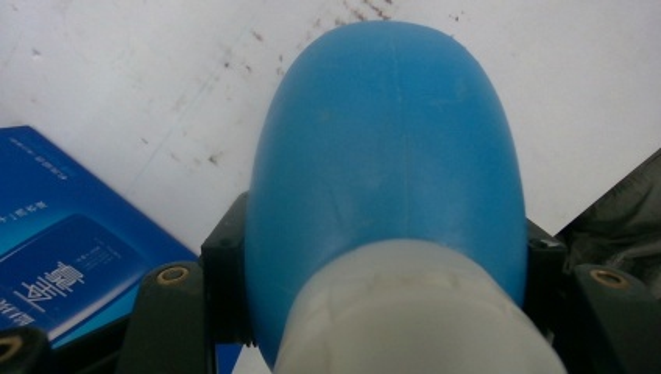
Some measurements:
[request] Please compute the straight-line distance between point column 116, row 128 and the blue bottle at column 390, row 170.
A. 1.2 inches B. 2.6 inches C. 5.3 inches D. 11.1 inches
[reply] D
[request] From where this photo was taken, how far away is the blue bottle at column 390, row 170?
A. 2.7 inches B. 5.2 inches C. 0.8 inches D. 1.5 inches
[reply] A
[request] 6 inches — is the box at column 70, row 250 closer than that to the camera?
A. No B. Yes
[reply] A
